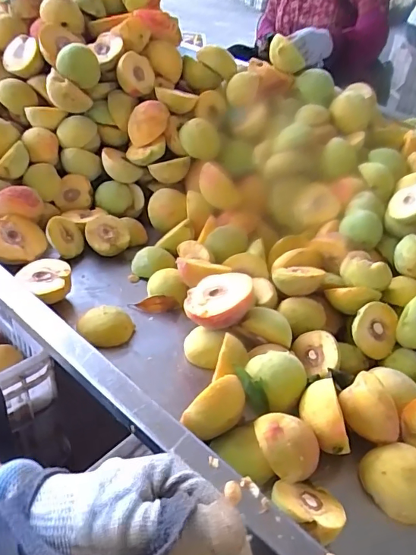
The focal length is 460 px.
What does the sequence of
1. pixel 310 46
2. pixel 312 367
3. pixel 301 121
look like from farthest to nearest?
pixel 310 46 → pixel 301 121 → pixel 312 367

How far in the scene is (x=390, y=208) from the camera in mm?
575

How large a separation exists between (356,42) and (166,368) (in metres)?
1.32

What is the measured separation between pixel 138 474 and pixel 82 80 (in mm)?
611

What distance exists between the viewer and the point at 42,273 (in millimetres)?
529

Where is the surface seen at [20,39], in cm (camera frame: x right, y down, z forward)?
(-28.2, -35.7, 71.9)

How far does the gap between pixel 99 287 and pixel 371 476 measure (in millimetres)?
388

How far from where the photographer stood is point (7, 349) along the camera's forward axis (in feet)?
2.43

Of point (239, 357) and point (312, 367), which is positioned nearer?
point (239, 357)

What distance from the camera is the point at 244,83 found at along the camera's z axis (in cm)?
74.0

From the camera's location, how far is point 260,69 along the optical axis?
74.4 cm

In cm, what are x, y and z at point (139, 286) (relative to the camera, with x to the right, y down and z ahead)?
(-8.8, 1.2, 59.7)

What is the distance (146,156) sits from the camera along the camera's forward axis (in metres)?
0.70

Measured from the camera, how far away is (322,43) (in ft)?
3.91

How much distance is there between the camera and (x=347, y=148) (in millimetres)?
690

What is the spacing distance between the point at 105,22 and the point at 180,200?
1.052 ft

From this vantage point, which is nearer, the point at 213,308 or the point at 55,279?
the point at 213,308

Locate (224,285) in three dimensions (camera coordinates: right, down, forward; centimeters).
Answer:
(1.7, 0.9, 49.2)

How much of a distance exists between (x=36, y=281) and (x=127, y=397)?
0.21 meters

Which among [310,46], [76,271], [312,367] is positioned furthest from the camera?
[310,46]

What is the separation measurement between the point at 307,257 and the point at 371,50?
1187mm

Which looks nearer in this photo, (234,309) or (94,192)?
(234,309)

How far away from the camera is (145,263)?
23.96 inches
